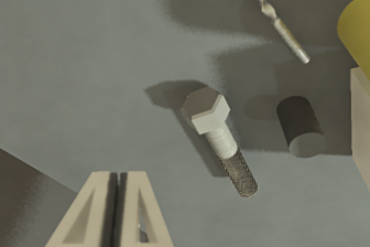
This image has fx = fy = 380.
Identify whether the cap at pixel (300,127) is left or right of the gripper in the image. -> right
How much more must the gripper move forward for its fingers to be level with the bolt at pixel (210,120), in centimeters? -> 6.6
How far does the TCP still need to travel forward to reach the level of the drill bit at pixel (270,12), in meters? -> 0.079
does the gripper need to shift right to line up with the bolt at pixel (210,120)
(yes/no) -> yes
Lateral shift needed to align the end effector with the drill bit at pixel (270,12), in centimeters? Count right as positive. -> 5.6
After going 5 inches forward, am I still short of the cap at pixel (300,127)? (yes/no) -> no
